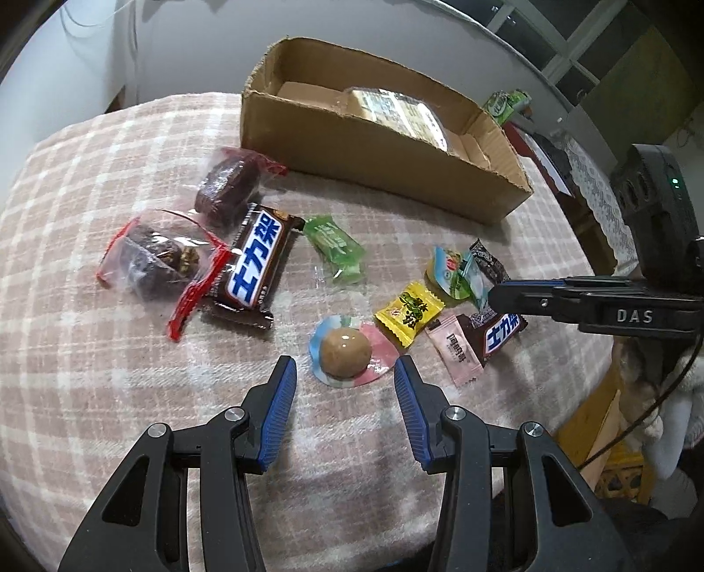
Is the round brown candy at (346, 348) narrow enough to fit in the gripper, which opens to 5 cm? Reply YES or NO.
YES
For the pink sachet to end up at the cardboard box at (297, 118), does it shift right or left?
left
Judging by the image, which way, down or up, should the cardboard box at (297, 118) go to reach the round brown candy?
down
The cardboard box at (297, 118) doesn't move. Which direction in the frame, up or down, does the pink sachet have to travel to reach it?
up
